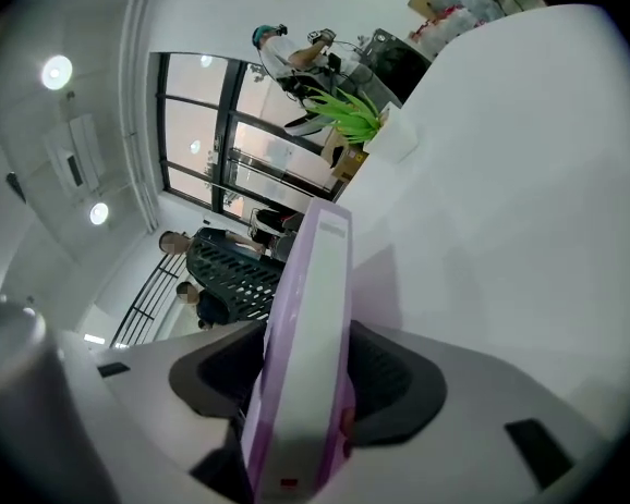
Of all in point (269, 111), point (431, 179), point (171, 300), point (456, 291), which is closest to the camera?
point (456, 291)

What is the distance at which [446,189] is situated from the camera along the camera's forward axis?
0.110 metres

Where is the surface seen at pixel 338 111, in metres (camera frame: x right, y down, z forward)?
(0.028, -0.156, 0.148)

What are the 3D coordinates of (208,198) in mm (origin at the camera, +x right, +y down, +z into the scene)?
(-2858, -1414, 3802)

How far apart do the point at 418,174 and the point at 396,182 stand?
0.036 m

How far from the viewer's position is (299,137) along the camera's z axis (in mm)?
2552

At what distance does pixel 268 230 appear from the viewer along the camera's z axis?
3508mm

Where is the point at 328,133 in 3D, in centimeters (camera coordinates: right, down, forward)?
(26.1, -205.9, 246.6)

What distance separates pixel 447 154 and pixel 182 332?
5445 mm

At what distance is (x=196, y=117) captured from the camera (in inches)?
87.21

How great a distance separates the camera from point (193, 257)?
36.8cm

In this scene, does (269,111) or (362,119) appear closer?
(362,119)

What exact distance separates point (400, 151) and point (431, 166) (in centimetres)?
5.3

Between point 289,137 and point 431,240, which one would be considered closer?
point 431,240

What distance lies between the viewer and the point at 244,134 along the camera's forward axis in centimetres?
253.2

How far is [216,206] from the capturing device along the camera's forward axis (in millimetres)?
3844

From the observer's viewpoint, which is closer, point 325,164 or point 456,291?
point 456,291

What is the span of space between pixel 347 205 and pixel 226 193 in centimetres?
415.8

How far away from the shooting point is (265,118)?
2.320 m

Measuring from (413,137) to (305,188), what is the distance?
342.3cm

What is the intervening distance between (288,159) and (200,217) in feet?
9.748

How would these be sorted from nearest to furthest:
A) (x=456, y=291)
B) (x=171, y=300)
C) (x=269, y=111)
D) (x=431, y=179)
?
(x=456, y=291) < (x=431, y=179) < (x=269, y=111) < (x=171, y=300)

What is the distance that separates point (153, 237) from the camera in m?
3.900
